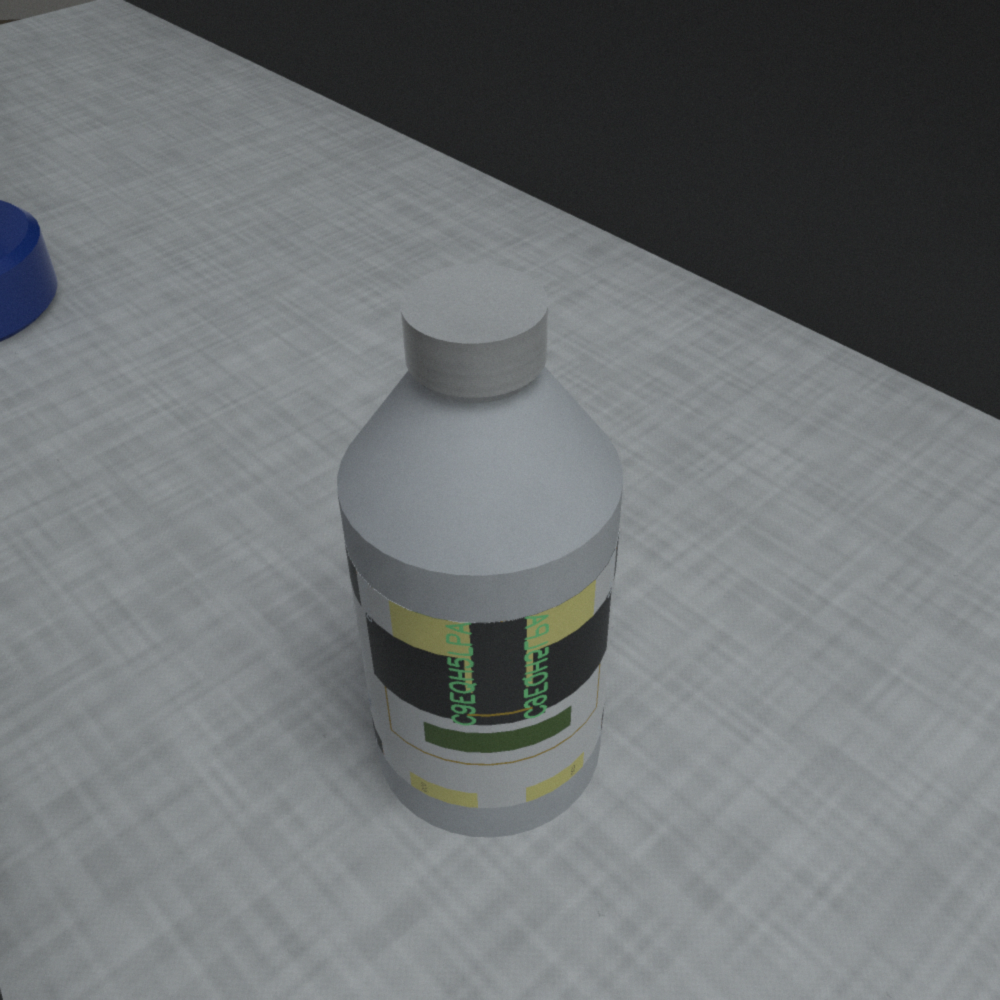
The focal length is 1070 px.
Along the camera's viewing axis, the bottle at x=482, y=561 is 22.3 cm out.
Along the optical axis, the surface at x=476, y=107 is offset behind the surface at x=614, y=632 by 22.5 cm.
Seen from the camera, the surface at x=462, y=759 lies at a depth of 26.9 cm.
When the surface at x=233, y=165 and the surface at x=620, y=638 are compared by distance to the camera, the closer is the surface at x=620, y=638.
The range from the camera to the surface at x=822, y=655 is 33.9 cm.
